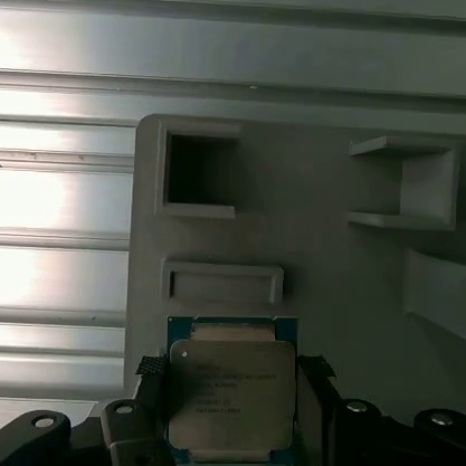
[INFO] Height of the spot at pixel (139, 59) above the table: 0.0 cm
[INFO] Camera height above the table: 22.5 cm
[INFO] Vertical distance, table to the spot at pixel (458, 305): 4.7 cm
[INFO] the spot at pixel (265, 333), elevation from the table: 8.0 cm
